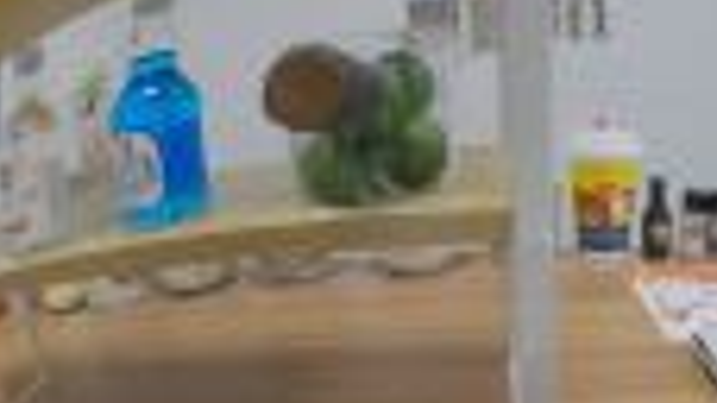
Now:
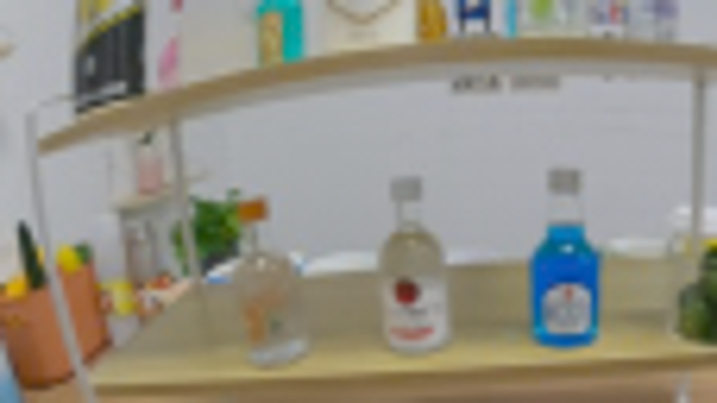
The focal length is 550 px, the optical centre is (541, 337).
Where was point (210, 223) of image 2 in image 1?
hidden
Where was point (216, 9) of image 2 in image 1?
out of view
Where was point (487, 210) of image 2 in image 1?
hidden
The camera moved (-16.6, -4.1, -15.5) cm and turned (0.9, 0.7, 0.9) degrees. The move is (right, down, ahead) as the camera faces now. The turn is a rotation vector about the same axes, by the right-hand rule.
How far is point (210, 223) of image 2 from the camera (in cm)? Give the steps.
Match in image 1: hidden, so can't triangulate
Depth by eye ≈ 130.5 cm
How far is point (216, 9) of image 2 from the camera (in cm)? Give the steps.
Match in image 1: out of view, so can't triangulate
Depth by eye ≈ 21.7 cm
